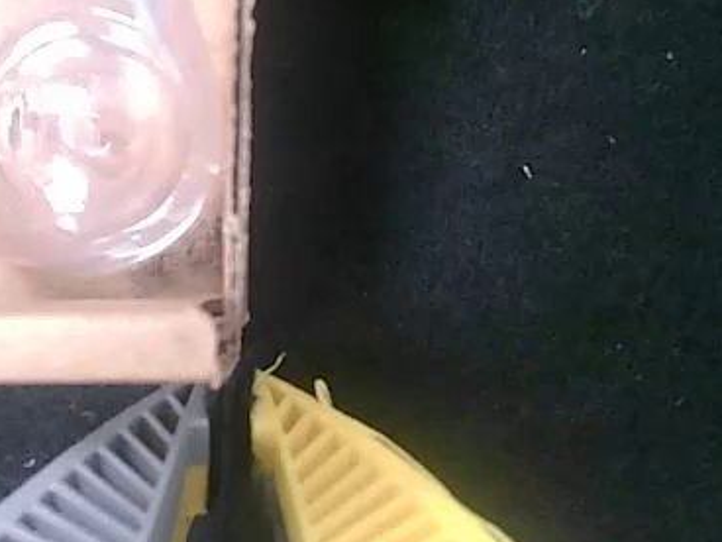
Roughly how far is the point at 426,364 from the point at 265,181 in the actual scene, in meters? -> 0.039 m
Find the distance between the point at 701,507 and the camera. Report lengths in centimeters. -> 14.1 cm
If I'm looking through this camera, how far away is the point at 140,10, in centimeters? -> 13.6 cm
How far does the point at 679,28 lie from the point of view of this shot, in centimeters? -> 14.6 cm
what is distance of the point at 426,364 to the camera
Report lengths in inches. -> 5.6 in
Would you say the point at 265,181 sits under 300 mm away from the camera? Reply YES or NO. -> YES
